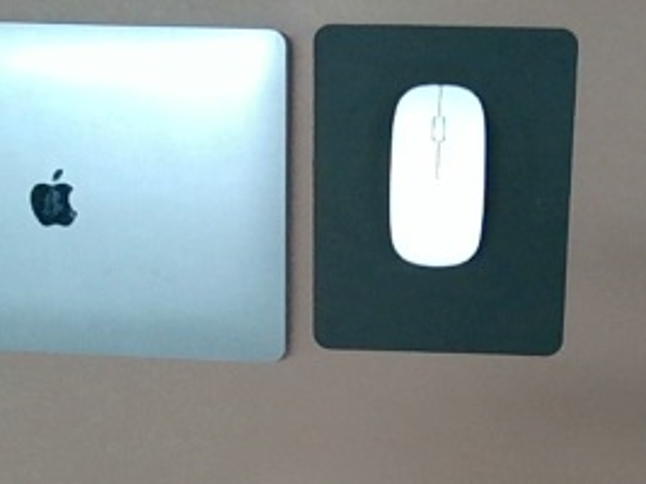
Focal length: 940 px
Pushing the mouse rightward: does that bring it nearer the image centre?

No

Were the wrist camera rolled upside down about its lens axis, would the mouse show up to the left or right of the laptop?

Left

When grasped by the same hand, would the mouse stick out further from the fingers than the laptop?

No

